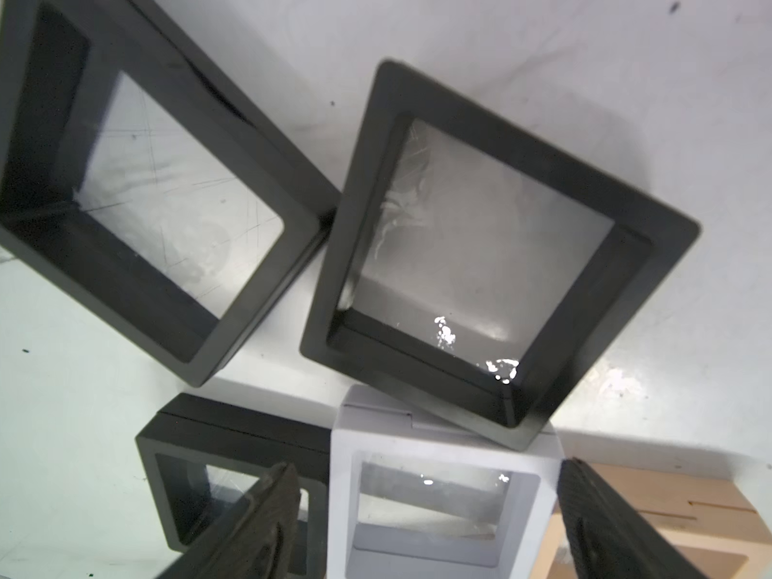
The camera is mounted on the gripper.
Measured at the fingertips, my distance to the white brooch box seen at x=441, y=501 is 41mm.
